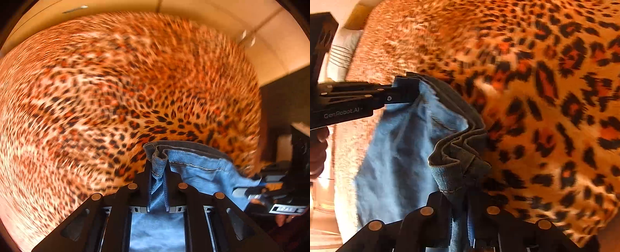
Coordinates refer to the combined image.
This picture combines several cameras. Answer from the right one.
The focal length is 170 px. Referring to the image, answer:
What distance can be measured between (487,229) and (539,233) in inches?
0.96

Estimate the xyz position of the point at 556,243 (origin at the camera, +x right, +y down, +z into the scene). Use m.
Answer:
(0.040, 0.049, 0.051)

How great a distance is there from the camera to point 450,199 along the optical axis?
87 millimetres

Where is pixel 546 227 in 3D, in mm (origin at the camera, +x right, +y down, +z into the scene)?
(39, 46, 61)

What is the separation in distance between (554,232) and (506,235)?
24 mm

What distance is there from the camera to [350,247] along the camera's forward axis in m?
0.043

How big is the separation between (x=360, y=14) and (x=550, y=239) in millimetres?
1787

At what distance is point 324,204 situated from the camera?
1.603 m

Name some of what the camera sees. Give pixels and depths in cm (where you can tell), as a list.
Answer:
- bed cover (562, 83)
- pants (398, 160)
- striped pillow (340, 55): 94.6 cm

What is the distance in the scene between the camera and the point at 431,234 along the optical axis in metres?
0.064

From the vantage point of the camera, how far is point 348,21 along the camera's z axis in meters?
1.034

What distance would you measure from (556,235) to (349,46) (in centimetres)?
141.3

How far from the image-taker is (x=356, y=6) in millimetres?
1002

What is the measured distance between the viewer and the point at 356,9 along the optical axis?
1.017 meters

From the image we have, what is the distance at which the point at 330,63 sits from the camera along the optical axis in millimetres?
988
